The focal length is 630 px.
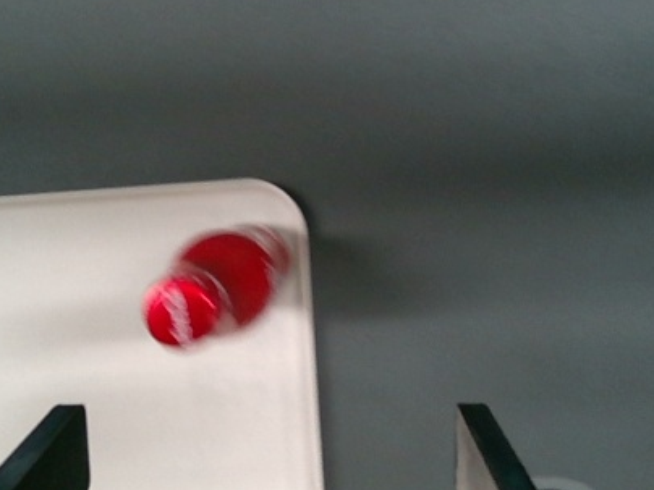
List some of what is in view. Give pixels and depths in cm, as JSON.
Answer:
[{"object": "bottle", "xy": [214, 287], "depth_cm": 31.3}]

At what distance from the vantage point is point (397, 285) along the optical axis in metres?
0.415

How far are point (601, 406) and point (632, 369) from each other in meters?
0.032

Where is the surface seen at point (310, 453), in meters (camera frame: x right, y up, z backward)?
(-0.012, -0.137, -0.418)

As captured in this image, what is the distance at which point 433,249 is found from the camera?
41.4 cm

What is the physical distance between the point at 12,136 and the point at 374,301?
26.6 cm

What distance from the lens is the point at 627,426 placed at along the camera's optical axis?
16.63 inches

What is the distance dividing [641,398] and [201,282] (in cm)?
30.3

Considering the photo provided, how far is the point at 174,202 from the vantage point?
0.410m

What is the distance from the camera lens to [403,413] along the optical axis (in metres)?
0.420

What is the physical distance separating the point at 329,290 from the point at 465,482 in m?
0.291

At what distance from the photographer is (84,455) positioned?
5.56 inches

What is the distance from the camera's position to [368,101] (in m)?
0.409

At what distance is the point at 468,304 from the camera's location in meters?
0.417

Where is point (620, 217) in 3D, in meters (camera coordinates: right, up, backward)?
(0.193, 0.019, -0.416)
